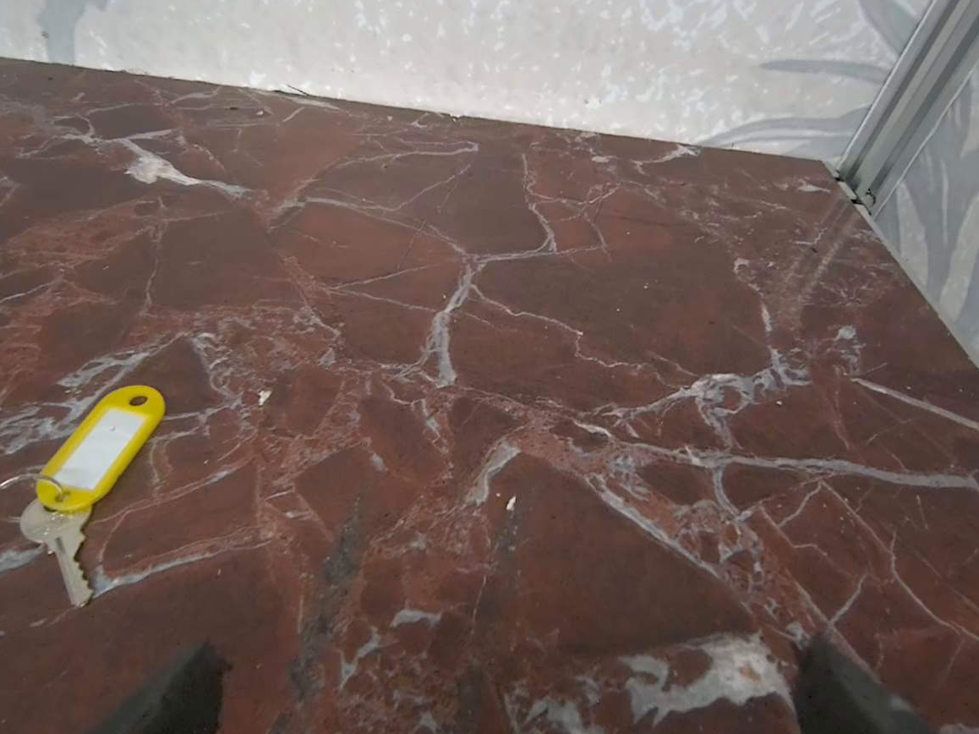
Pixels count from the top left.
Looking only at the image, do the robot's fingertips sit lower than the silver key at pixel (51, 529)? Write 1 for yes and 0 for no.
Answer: 1.
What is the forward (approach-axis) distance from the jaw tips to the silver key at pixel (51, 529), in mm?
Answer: Still 73 mm.
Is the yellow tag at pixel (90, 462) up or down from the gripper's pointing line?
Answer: You'd move down.
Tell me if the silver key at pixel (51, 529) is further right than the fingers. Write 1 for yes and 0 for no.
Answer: 0
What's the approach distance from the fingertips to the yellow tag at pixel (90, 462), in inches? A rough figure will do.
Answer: 4 in.
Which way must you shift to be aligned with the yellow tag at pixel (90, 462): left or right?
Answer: I'd say left.
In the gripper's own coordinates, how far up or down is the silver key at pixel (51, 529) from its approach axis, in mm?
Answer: Move 40 mm down.
